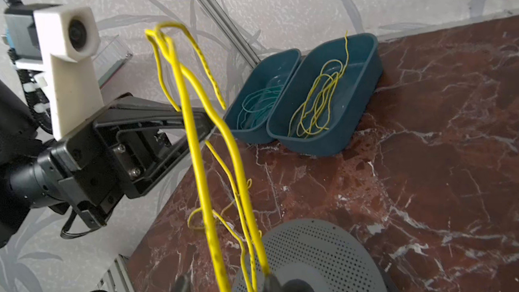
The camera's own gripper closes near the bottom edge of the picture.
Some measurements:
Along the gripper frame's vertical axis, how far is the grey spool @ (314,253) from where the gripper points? Down by 185 millimeters
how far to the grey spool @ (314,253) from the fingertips Roughly 275 millimeters
